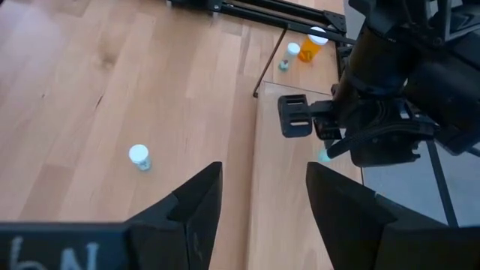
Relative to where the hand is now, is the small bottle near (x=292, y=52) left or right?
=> right
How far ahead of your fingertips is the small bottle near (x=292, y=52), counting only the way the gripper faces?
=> roughly 42.6 centimeters
